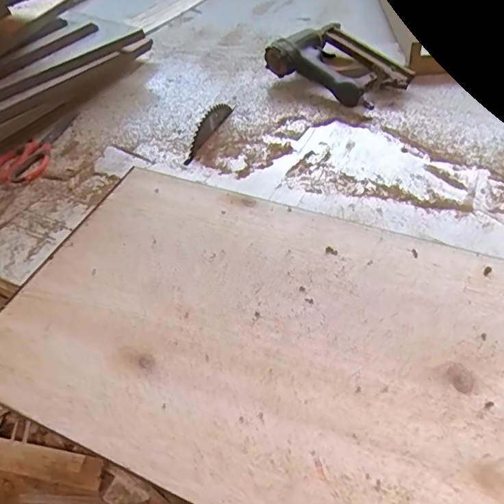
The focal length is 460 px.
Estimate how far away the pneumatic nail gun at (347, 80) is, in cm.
81.5
